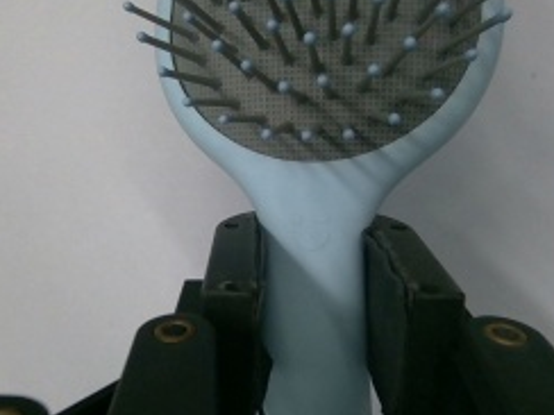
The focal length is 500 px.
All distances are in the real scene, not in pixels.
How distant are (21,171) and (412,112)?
15.2cm

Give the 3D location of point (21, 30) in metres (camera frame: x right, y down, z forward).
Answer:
(-0.105, -0.073, 0.200)

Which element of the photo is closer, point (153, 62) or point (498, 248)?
point (498, 248)

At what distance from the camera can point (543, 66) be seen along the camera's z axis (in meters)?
0.16

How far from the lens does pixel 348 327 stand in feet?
0.28

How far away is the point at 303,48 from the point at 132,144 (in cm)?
10.8

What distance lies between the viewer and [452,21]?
85 millimetres

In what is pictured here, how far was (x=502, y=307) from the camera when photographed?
0.14 metres

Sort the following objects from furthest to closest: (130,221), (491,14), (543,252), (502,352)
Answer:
1. (130,221)
2. (543,252)
3. (491,14)
4. (502,352)

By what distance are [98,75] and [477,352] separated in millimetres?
170

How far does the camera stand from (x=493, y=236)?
150 millimetres

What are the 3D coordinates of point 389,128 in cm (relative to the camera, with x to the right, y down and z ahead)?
(1.9, -1.4, 8.5)

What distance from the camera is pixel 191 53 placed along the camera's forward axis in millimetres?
85

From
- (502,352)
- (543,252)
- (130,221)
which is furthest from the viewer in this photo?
(130,221)

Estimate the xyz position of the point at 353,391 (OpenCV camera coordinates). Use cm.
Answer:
(1.3, 3.1, 8.2)

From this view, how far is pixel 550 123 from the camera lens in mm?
157

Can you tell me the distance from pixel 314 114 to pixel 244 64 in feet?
0.05

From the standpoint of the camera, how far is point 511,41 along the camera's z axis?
0.17 meters

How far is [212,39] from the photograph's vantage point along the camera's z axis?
85 mm

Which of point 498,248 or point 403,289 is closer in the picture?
point 403,289

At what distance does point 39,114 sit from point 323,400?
0.16 meters

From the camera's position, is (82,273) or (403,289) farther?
(82,273)

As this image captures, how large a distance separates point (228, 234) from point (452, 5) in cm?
5.5
